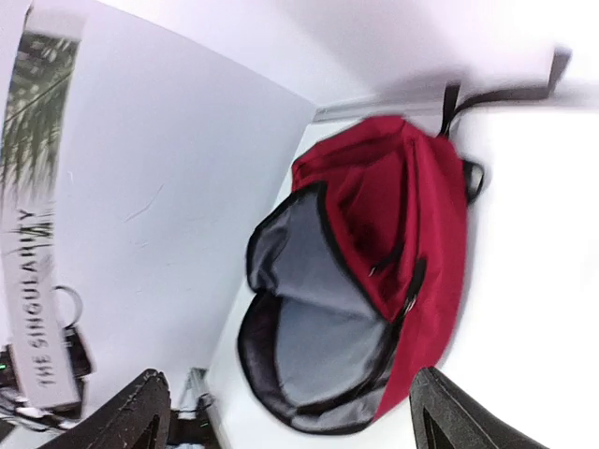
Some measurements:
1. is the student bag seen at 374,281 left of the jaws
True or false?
false
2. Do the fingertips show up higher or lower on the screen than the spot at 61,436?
The fingertips are higher in the frame.
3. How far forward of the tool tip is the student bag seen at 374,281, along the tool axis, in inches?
About 7.4 in along the axis.
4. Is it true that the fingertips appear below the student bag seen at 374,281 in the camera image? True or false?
True.
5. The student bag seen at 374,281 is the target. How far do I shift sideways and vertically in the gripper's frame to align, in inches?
It's 3.1 in right and 3.8 in down in the gripper's frame.
